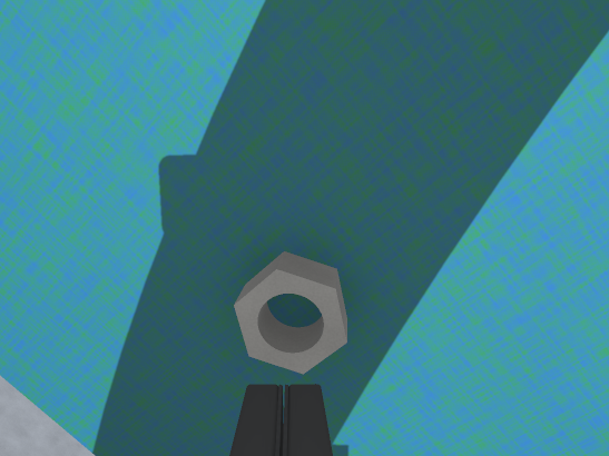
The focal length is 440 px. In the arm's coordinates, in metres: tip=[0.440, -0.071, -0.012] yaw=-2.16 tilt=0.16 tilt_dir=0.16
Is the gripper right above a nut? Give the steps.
Nut: pixel (281, 336)
Spot straight below the gripper: (302, 322)
Gap right in the picture ~ -0.006 m
Gap up in the picture ~ 0.000 m
Picture right, in the arm's axes = (cos(yaw), sin(yaw)) = (cos(-2.16), sin(-2.16)) = (-0.556, -0.831)
Picture up, in the arm's axes = (-sin(yaw), cos(yaw)) = (0.831, -0.556)
Move = gap right * picture right + gap up * picture up = -0.006 * (-0.556, -0.831) + 0.000 * (0.831, -0.556) = (0.003, 0.005) m
Goal = tip + move = (0.440, -0.071) + (0.003, 0.005) = (0.443, -0.066) m
Length of the move = sqrt(0.003**2 + 0.005**2) = 0.006 m
Lined up (within 0.02 m)? 0.006 < 0.02, so yes
